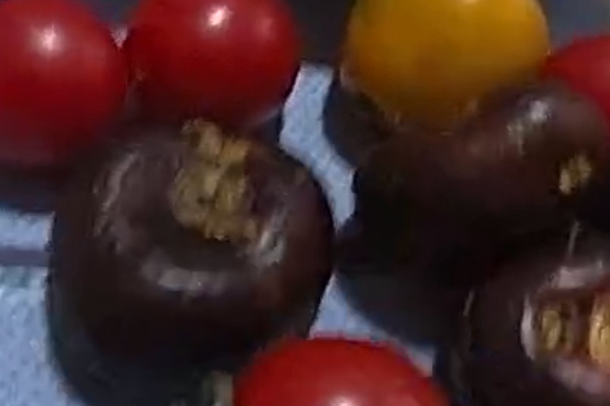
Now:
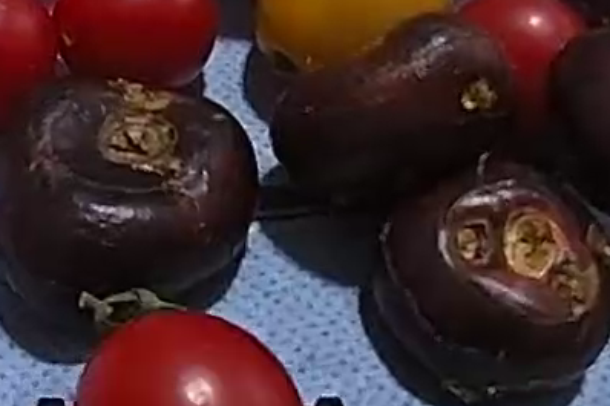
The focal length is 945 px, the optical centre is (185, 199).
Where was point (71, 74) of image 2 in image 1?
[142, 115]
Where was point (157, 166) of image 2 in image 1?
[230, 231]
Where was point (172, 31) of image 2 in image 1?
[252, 71]
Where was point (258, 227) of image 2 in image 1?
[333, 285]
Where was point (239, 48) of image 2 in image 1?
[321, 78]
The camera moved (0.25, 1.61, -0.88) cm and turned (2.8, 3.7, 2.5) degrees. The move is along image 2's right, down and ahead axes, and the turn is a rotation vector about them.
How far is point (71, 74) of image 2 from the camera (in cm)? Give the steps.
Same point in image 1: (142, 115)
Lens distortion: small
Without the rotation = (142, 115) rotated by (-2.8, -3.7, -2.5) degrees = (78, 164)
Disparity in y = 164 − 74 = 90 px
Pixels from centre = 164 − 199 = -35 px
Depth = (focal length × move down − pixels from centre × move ahead) / disparity = (945 × 1.61 − (-35) × (-0.88)) / 90 = (1521.45 − 30.8) / 90 = 1490.65 / 90 = 16.6 cm
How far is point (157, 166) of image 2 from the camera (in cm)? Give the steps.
Same point in image 1: (230, 231)
Lens distortion: small
Without the rotation = (230, 231) rotated by (-2.8, -3.7, -2.5) degrees = (171, 277)
Disparity in y = 277 − 166 = 111 px
Pixels from centre = 277 − 199 = 78 px
Depth = (focal length × move down − pixels from centre × move ahead) / disparity = (945 × 1.61 − 78 × (-0.88)) / 111 = (1521.45 − (-68.64)) / 111 = 1590.09 / 111 = 14.3 cm
